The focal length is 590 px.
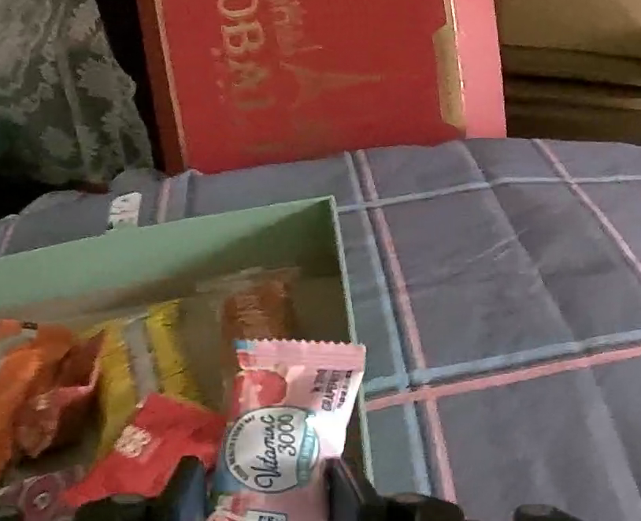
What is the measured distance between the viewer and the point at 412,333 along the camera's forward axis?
1.033 ft

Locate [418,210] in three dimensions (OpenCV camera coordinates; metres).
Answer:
(0.068, -0.035, 0.403)

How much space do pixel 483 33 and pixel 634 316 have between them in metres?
0.315

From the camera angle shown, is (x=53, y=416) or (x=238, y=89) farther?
(x=238, y=89)

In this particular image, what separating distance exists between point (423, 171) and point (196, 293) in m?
0.200

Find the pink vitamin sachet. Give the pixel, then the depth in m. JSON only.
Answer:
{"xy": [285, 441], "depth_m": 0.145}

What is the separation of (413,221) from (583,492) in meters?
0.216

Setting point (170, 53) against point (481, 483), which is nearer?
point (481, 483)

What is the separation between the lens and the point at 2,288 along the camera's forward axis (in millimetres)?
349

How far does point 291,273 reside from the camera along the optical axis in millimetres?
335

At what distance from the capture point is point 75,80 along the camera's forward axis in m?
0.851

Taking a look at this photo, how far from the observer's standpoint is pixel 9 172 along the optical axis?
102.4 centimetres

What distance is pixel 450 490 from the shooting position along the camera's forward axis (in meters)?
0.239

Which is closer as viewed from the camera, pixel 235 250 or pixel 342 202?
pixel 235 250

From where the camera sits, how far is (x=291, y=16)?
51.0cm

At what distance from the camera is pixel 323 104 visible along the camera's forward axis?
53.5cm

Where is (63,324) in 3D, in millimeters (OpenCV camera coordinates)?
(-169, 40, 358)

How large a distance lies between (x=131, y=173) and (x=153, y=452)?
0.739 m
